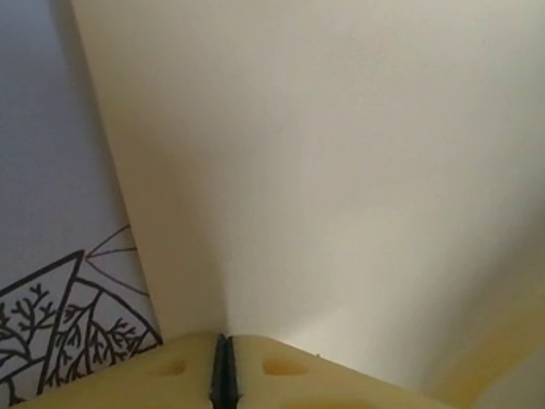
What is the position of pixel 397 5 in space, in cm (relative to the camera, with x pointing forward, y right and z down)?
(9.4, 1.9, -3.1)

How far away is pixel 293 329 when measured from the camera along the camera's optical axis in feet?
0.344

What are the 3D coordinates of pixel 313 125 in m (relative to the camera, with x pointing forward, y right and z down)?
(0.092, 0.006, -0.012)

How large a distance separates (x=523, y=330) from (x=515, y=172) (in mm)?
44

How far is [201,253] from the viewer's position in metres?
0.088

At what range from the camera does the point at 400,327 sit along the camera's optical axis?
123 millimetres

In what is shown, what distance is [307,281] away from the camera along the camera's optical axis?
0.103 meters

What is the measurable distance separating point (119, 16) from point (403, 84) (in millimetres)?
50

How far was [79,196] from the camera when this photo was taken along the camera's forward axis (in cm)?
7.4

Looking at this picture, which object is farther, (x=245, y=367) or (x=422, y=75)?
(x=422, y=75)

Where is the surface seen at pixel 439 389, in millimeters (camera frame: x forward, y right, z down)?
(139, 35, 39)

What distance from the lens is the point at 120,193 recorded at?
0.077m

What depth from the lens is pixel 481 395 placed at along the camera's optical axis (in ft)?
0.490

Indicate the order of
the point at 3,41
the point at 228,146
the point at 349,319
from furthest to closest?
the point at 349,319, the point at 228,146, the point at 3,41

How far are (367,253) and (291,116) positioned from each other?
1.29 inches

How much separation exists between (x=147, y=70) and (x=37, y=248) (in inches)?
1.00

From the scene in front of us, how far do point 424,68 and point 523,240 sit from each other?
0.185ft

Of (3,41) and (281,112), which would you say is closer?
(3,41)

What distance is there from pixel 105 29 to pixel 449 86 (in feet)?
0.208

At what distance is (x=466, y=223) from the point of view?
0.125m

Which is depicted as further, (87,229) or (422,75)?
(422,75)

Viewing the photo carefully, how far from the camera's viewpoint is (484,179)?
12.4 centimetres

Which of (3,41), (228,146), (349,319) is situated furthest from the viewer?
(349,319)
